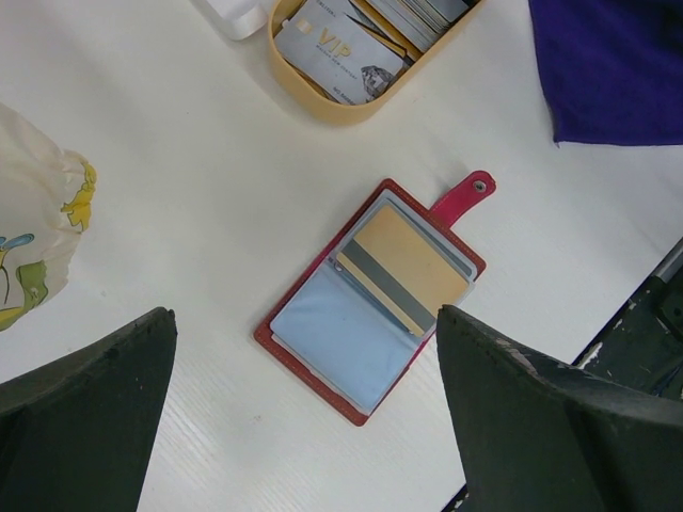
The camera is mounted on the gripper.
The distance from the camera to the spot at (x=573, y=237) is 385 millimetres.
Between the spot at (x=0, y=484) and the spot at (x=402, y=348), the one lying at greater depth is the spot at (x=402, y=348).
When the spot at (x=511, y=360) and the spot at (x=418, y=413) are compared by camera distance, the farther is the spot at (x=418, y=413).
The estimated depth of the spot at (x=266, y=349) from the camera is 322 millimetres.
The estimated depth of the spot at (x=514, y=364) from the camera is 96 millimetres.
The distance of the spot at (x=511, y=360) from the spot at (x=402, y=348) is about 243 millimetres.
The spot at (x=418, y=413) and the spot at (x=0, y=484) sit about 313 millimetres from each other.
